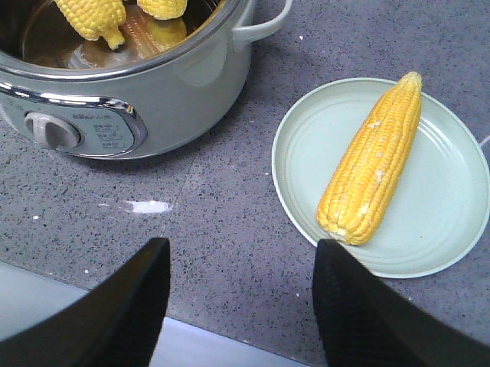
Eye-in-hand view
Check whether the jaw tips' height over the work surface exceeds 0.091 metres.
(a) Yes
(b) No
(a)
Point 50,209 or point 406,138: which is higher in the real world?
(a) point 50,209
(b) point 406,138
(b)
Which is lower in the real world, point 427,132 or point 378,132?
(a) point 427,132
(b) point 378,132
(a)
